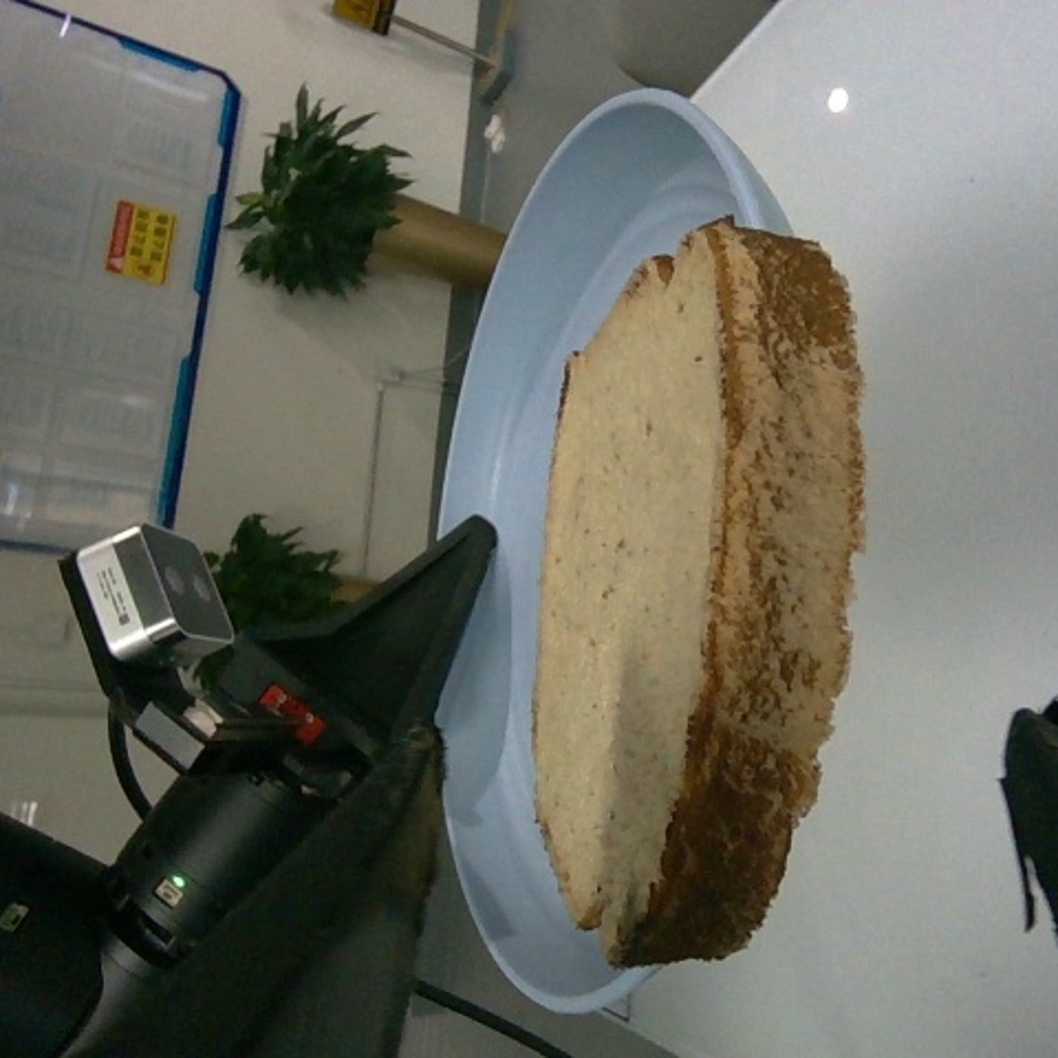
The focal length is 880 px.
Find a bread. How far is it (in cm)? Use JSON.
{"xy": [706, 494], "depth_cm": 10.1}
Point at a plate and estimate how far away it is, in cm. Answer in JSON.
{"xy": [646, 170], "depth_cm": 20.4}
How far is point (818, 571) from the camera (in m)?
0.096
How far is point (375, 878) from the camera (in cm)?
8.2
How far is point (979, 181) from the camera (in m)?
0.492
